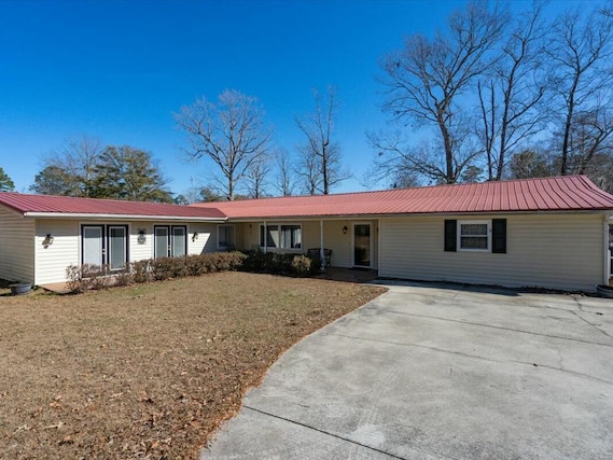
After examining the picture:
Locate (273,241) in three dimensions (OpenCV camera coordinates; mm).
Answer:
(-1728, 604, 16898)

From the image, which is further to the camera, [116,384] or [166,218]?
[166,218]

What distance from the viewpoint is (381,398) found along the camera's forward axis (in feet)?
11.9

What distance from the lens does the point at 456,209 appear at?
1090 cm

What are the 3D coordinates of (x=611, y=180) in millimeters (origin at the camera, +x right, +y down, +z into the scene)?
(21365, -3479, 24339)

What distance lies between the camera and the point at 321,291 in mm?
9797

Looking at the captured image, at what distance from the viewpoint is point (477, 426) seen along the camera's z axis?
313 centimetres

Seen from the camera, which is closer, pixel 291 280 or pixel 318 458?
pixel 318 458

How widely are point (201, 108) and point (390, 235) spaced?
84.3 feet

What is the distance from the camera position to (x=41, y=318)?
22.6ft

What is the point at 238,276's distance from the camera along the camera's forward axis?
42.5 feet

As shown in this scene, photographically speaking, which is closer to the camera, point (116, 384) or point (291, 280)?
point (116, 384)

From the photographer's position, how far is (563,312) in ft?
24.2

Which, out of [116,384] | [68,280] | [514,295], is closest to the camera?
[116,384]

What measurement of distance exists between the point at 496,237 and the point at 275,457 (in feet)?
33.6

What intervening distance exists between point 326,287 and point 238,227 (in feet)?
29.4

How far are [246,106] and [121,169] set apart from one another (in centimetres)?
1586

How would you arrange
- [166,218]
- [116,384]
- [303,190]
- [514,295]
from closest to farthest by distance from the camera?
[116,384]
[514,295]
[166,218]
[303,190]

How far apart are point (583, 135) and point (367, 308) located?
76.8ft

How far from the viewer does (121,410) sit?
10.9 feet

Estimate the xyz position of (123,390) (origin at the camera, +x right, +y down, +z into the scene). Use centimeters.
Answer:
(-210, 184, 375)

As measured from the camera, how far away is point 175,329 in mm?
6112

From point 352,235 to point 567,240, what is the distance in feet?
24.1
